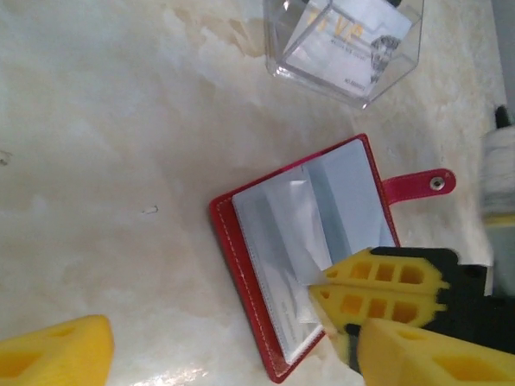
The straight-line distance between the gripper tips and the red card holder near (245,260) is 8.1 centimetres.
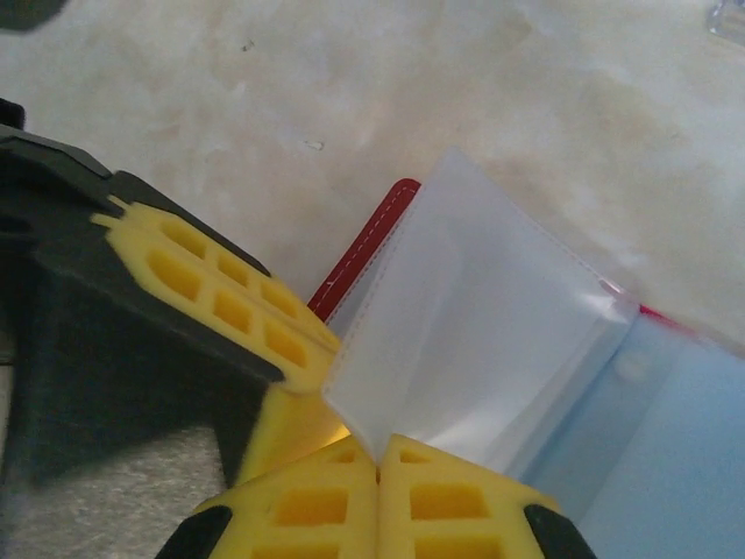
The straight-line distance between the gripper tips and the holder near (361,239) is 6.9 centimetres.
